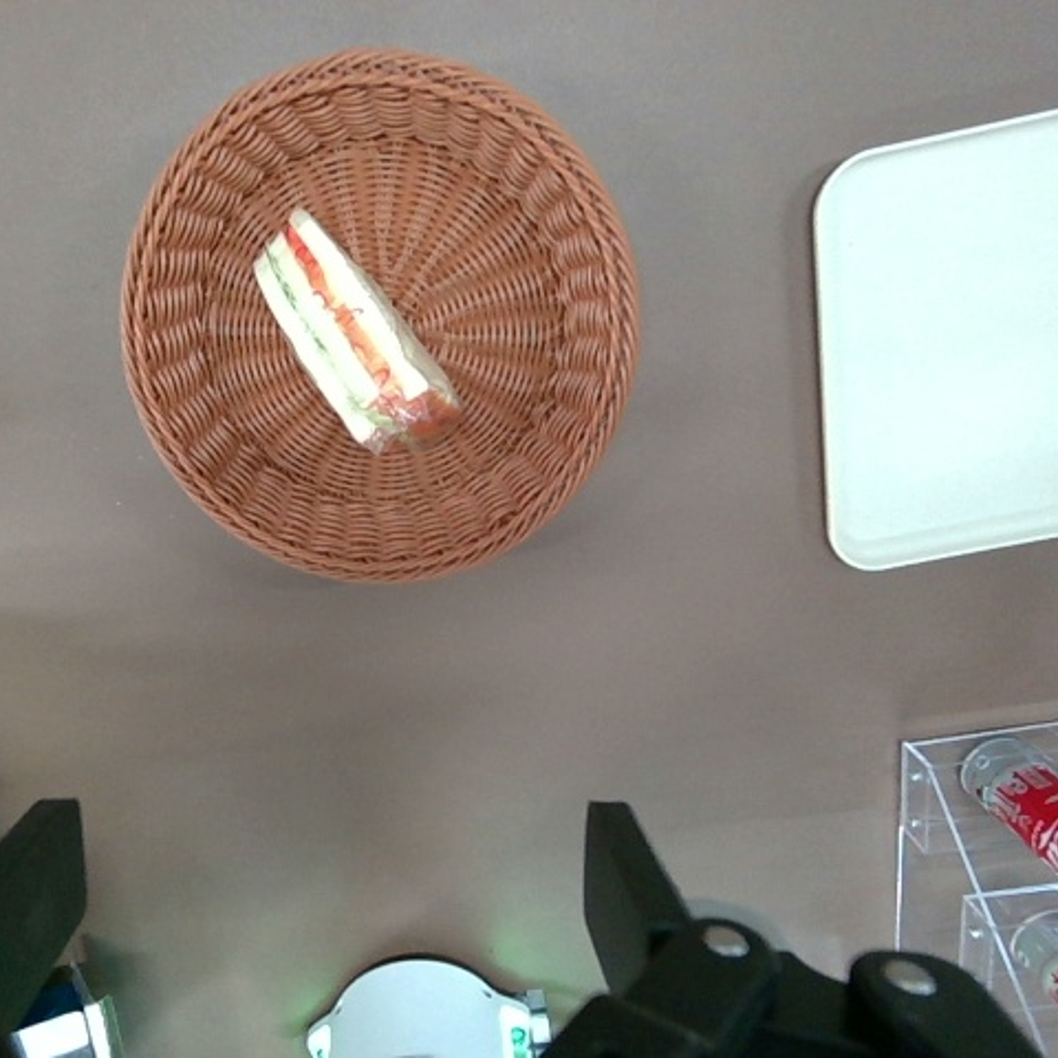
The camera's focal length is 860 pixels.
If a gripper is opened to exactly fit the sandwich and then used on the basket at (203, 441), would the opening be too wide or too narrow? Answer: Too narrow
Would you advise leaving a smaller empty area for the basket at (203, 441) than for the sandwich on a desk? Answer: No
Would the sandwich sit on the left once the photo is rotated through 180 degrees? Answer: No
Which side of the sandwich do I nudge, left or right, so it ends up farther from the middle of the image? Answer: Right
